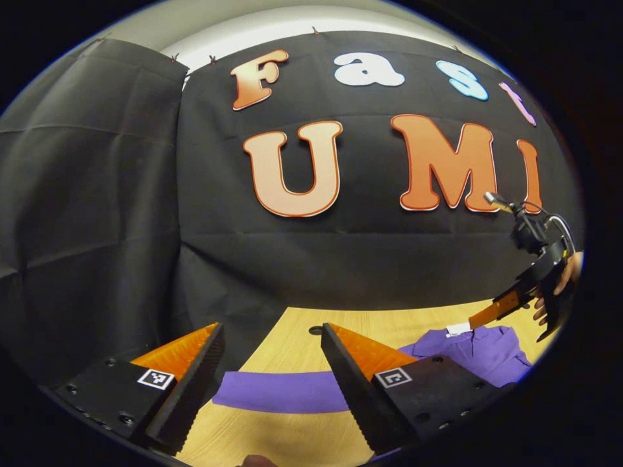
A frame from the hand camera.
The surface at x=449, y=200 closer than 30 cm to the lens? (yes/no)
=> No.
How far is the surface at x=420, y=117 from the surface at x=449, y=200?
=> About 27.8 cm.
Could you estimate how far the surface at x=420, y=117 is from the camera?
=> About 45.0 cm.
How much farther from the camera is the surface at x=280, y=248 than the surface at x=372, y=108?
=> About 18.9 cm.
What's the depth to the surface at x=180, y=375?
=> About 6.1 cm.
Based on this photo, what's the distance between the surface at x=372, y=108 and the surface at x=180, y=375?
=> About 69.8 cm.
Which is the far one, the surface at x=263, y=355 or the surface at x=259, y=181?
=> The surface at x=259, y=181.
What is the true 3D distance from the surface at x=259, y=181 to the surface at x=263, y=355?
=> About 57.6 cm.
